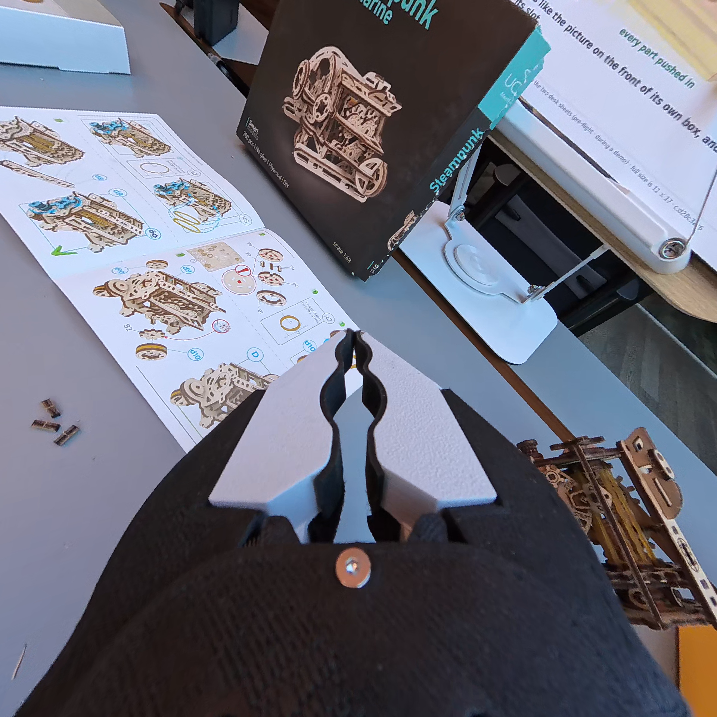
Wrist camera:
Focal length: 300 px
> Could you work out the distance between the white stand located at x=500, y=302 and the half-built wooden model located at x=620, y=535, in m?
About 0.248 m
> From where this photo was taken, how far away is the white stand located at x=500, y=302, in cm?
About 33.9 cm
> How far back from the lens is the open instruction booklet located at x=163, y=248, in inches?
About 7.9 in
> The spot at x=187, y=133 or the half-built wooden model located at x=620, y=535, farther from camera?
The spot at x=187, y=133
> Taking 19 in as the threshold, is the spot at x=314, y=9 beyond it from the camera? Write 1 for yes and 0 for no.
0
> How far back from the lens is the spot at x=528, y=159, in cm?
About 20.9 cm
